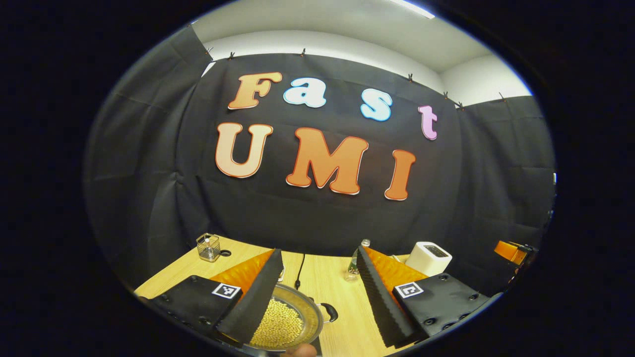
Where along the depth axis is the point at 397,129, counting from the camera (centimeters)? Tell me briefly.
The z-distance from the camera to the point at 397,129 is 81.0 centimeters.

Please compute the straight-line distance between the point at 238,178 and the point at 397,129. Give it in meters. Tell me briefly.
The straight-line distance between the point at 238,178 and the point at 397,129 is 0.956 meters.

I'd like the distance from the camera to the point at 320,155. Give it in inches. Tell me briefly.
The distance between the lens and the point at 320,155 is 31.2 inches.

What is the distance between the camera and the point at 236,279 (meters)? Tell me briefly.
The point at 236,279 lies at roughly 0.079 meters from the camera.

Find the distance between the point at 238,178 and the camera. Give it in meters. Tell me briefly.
In camera coordinates, the point at 238,178 has a depth of 0.775 meters.

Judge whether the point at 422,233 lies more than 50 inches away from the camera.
nope

